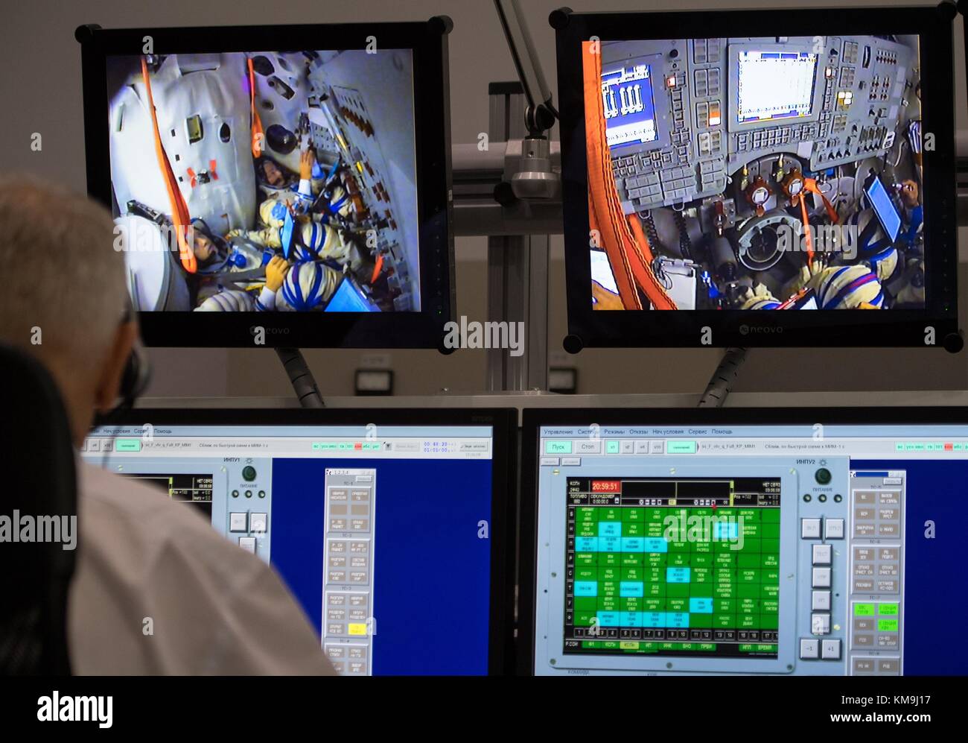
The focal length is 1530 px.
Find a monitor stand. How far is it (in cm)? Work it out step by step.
Pixel: (300, 378)
Opposite edges: (284, 349), (316, 407)
Size in pixels = √((316 − 284)² + (407 − 349)²) = 66 px
True size ≈ 7.8 cm
Depth = focal length × true size / size in pixels = 1530 × 7.8 / 66 = 180.8 cm
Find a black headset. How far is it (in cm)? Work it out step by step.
Pixel: (129, 380)
Opposite edges: (109, 424), (129, 307)
Size in pixels = √((129 − 109)² + (424 − 307)²) = 119 px
True size ≈ 10.4 cm
Depth = focal length × true size / size in pixels = 1530 × 10.4 / 119 = 133.7 cm
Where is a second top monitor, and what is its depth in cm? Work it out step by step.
Pixel: (276, 178)
Opposite edges: (84, 100), (447, 248)
Size in pixels = √((447 − 84)² + (248 − 100)²) = 392 px
True size ≈ 45.4 cm
Depth = focal length × true size / size in pixels = 1530 × 45.4 / 392 = 177.2 cm
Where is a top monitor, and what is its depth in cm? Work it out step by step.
Pixel: (758, 176)
Opposite edges: (564, 174), (952, 182)
Size in pixels = √((952 − 564)² + (182 − 174)²) = 388 px
True size ≈ 43.2 cm
Depth = focal length × true size / size in pixels = 1530 × 43.2 / 388 = 170.4 cm
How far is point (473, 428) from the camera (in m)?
1.681
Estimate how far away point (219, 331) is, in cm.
178.1
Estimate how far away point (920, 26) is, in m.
1.653
